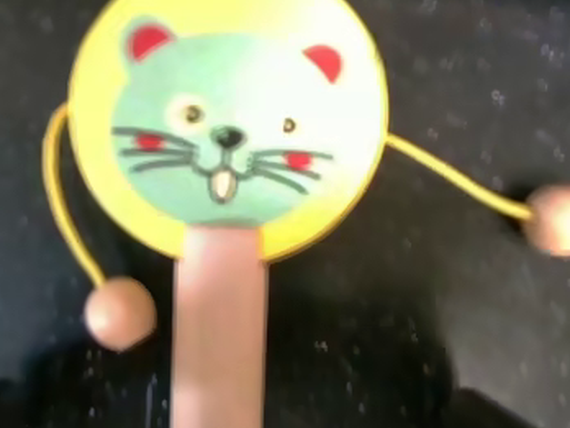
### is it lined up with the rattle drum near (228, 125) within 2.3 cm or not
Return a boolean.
false

